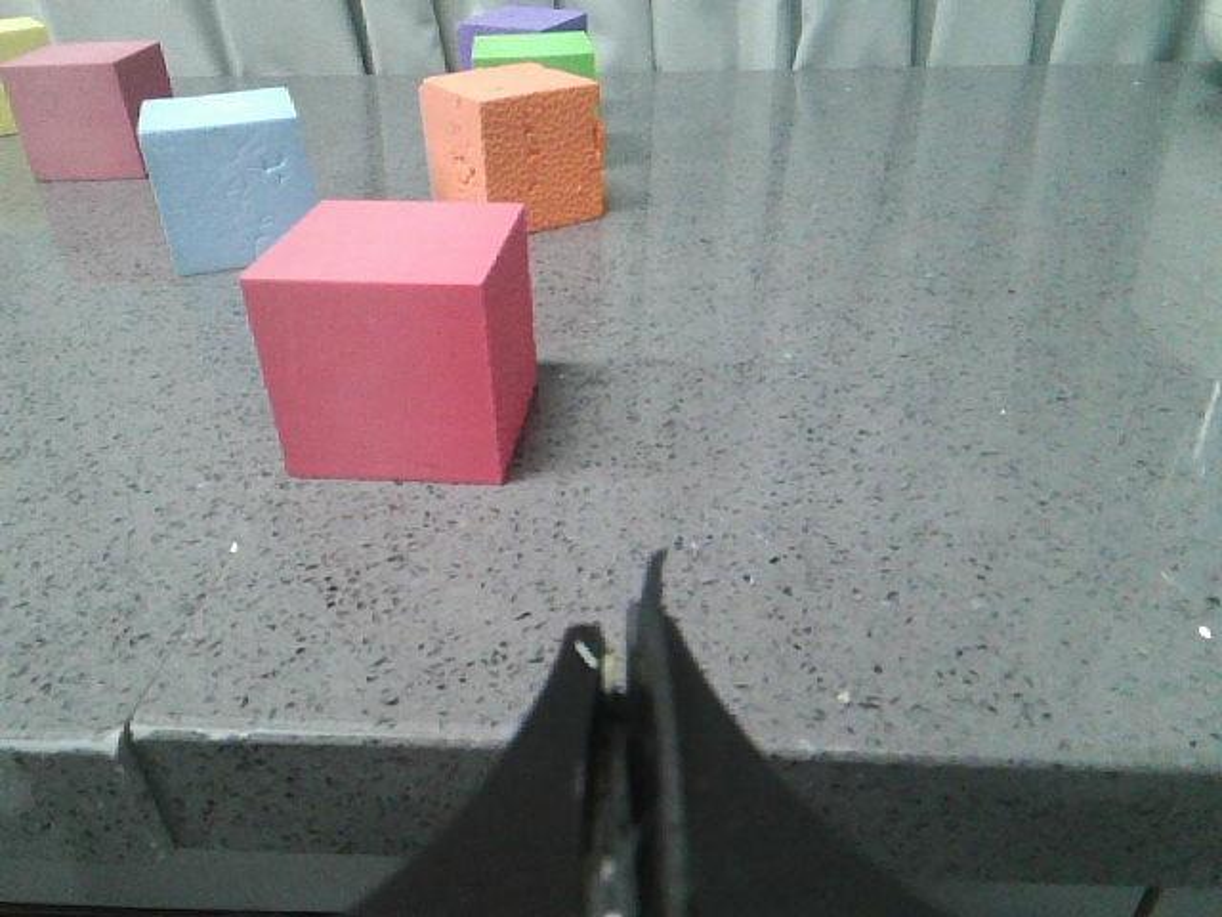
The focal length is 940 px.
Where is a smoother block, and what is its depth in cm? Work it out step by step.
Position in the image: (231, 176)
Edges: (154, 193), (307, 159)
Apparent span = √((307 - 154)² + (193 - 159)²) = 157 px
Real span ≈ 6.1 cm
Distance = focal length × real span / apparent span = 940 × 6.1 / 157 = 36.5 cm
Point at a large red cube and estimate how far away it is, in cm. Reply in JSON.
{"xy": [398, 339], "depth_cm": 23.8}
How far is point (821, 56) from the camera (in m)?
0.71
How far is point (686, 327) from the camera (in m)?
0.34
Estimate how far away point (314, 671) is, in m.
0.20
